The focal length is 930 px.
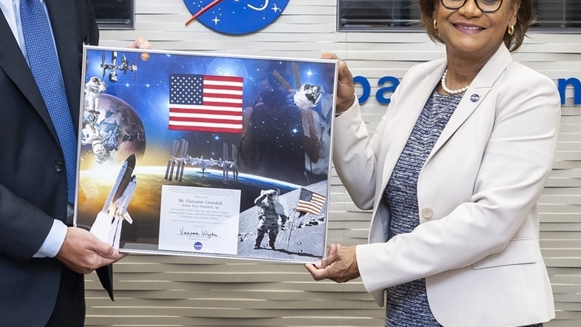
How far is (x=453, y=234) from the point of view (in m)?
2.23

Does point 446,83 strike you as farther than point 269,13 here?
No

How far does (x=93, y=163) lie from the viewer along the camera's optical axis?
234cm

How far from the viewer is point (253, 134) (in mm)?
2449

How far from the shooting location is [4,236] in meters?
2.18

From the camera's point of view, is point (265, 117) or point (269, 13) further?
point (269, 13)

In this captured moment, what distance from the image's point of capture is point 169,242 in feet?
7.97

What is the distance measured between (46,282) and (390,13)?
1.97 meters

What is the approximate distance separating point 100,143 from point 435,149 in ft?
2.77

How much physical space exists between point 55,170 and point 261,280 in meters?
1.56

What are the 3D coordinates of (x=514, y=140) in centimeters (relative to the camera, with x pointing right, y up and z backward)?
(55, 6, -232)

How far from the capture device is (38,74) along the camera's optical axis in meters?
2.31

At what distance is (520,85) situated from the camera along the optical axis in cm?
233

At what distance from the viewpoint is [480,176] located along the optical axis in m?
2.33

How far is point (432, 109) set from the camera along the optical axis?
2449mm

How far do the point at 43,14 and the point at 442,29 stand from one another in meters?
1.03

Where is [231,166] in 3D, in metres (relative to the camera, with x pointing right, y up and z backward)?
(-0.16, -0.01, -2.44)

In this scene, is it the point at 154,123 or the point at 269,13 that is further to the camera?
the point at 269,13

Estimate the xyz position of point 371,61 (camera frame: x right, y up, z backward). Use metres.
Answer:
(0.32, 0.40, -3.65)

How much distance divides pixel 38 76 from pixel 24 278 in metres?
0.51

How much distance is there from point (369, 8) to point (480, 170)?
1.55 metres
